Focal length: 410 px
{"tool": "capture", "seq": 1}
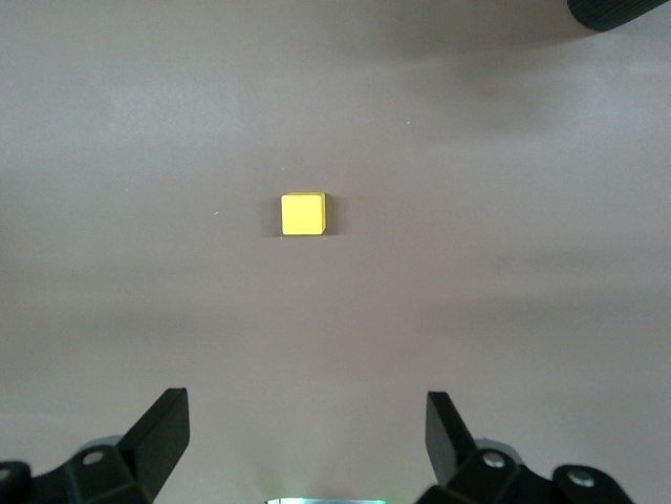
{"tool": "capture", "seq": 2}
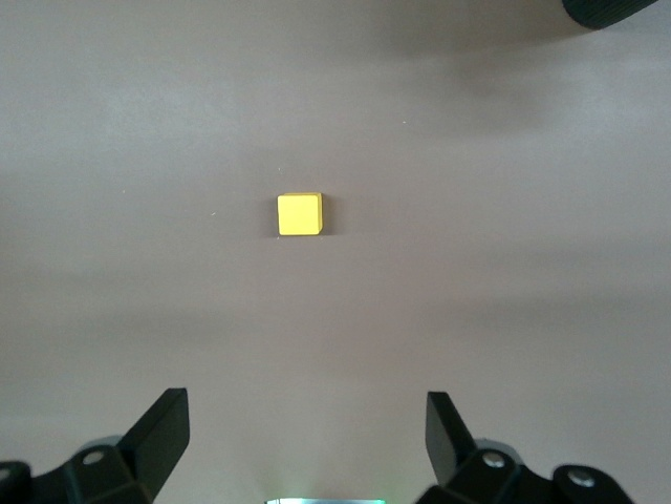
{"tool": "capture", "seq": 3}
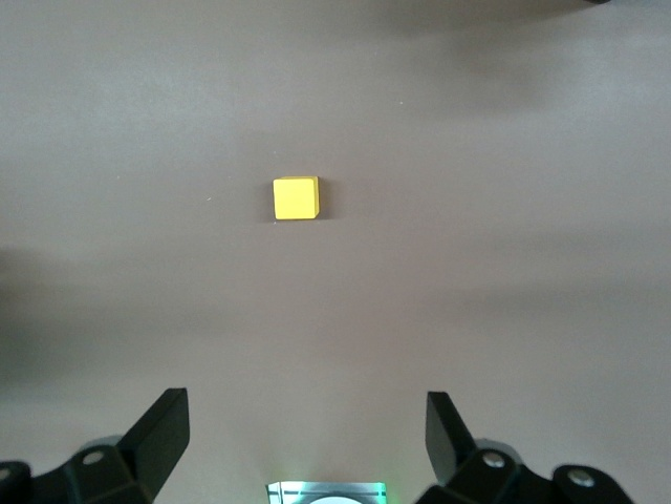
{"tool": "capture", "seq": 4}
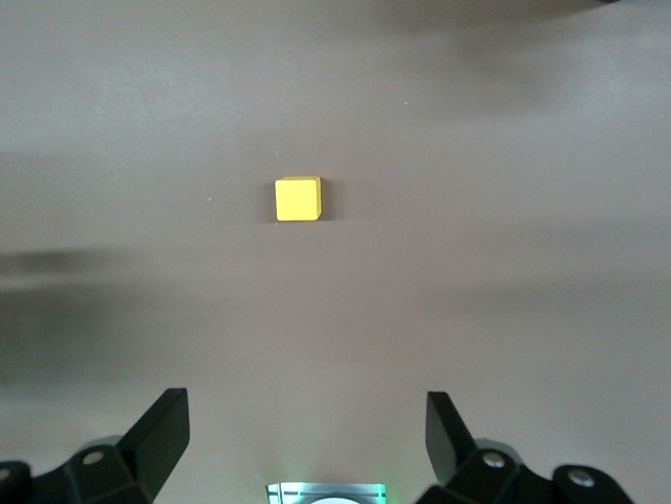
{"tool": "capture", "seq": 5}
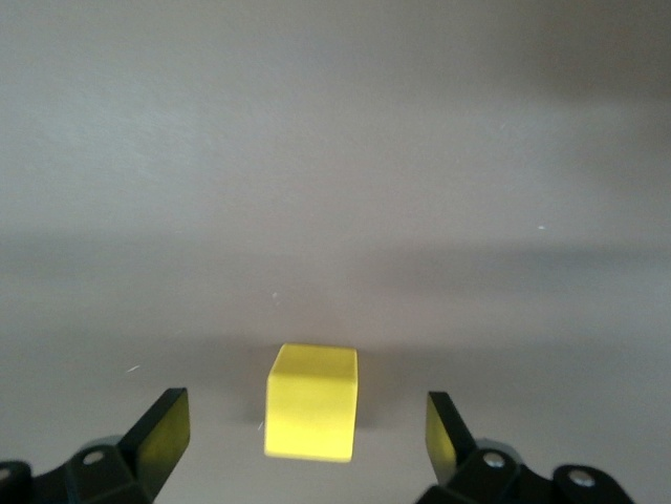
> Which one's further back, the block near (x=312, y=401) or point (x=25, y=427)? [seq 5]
point (x=25, y=427)
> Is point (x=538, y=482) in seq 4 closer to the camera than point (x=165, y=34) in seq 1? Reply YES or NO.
YES
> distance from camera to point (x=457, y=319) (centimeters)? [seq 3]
approx. 57.4 cm
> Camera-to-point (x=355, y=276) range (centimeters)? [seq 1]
approx. 56.8 cm
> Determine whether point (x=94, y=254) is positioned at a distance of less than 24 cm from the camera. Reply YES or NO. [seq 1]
NO
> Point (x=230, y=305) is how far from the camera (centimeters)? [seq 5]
approx. 26.4 cm
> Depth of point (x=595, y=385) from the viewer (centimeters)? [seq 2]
approx. 57.9 cm
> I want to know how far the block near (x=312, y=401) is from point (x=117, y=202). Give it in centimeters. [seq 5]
approx. 17.2 cm
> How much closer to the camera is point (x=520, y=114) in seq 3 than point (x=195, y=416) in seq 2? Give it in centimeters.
13.7 cm
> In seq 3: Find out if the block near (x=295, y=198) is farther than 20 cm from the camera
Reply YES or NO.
YES
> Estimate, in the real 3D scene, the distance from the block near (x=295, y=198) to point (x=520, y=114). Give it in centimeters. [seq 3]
approx. 29.8 cm
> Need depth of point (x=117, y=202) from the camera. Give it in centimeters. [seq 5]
approx. 25.5 cm
